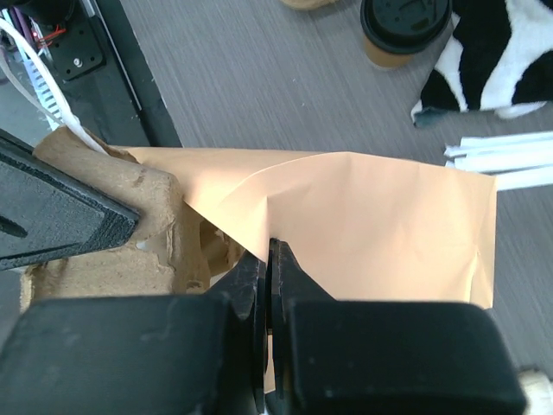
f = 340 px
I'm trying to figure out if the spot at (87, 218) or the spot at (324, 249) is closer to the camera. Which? The spot at (87, 218)
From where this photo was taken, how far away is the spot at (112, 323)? About 3.3 cm
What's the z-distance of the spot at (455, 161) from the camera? About 42.3 cm
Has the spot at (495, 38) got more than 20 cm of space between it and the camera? Yes
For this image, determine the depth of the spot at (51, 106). About 48.4 cm
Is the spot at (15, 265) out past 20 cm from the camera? No
